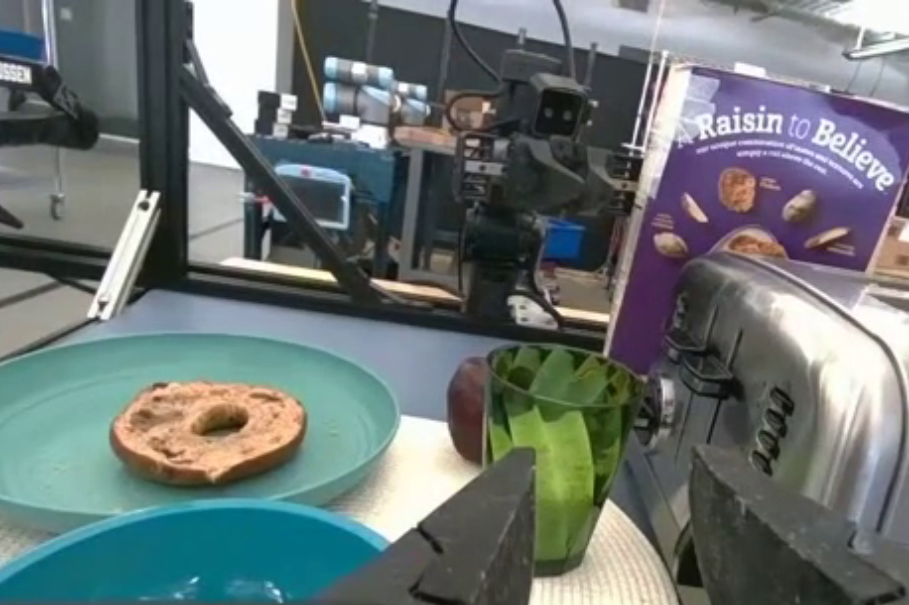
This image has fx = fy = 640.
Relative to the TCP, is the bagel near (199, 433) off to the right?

no

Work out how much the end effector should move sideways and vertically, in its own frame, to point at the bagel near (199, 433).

left: 227 mm, down: 125 mm

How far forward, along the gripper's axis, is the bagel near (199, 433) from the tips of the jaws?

about 257 mm

